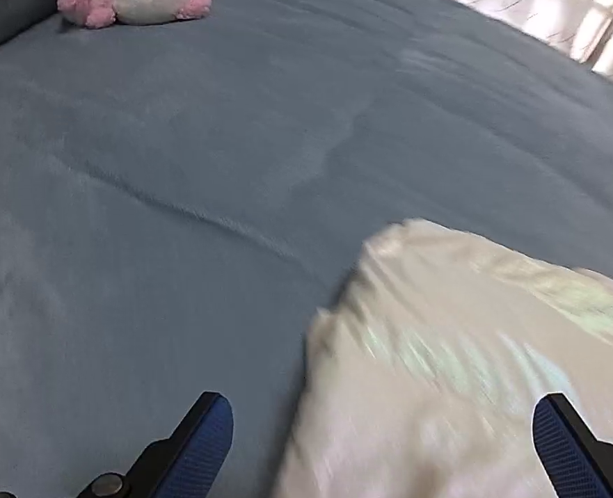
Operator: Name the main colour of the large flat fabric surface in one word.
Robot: Grey
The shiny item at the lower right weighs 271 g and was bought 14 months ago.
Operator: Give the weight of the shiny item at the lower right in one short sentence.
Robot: The shiny item weighs 271 g.
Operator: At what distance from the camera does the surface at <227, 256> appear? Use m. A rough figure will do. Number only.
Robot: 0.28
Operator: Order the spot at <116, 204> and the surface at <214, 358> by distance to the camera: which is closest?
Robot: surface at <214, 358>
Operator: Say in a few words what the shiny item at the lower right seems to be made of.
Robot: Shiny, soft fabric
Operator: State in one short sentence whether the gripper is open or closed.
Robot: The gripper is open.
